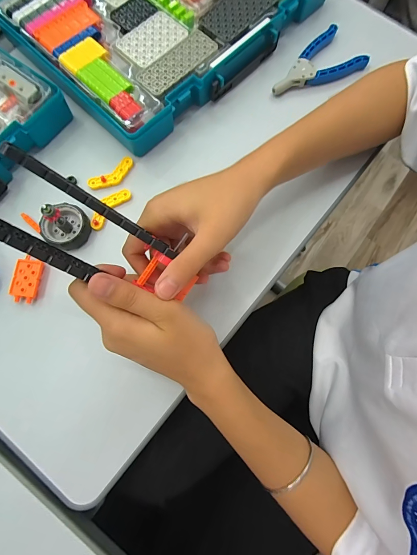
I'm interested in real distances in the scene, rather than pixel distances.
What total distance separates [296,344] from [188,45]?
0.39 meters

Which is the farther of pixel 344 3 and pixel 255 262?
pixel 344 3

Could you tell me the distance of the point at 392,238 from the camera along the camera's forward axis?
1.04m

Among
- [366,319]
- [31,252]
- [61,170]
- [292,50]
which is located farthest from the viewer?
[292,50]

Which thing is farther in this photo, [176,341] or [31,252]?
[176,341]

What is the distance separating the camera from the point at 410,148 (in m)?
0.30

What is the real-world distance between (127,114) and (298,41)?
0.27 metres

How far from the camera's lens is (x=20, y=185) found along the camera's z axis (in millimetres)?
346

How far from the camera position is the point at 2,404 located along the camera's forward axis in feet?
0.96

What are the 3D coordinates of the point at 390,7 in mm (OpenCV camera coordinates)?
(673, -1003, 1100)

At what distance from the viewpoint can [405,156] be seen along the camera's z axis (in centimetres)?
31.6

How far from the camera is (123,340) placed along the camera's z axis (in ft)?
0.72

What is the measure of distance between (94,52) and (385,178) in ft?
3.48

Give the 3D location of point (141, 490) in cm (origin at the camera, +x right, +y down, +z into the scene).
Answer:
(-7.1, 22.5, 31.2)

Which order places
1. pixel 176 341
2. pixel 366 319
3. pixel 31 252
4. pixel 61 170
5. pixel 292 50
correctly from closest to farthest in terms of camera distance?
pixel 31 252 → pixel 176 341 → pixel 366 319 → pixel 61 170 → pixel 292 50

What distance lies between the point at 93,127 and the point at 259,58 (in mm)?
226

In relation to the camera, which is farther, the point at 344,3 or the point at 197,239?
the point at 344,3

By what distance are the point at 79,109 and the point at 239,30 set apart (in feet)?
0.70

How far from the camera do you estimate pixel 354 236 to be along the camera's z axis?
1.03 m

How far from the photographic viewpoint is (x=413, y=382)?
0.23 metres

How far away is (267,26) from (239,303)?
0.34 meters

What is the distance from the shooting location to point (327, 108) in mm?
278

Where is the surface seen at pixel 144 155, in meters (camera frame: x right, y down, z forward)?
(-0.077, -0.145, 0.354)
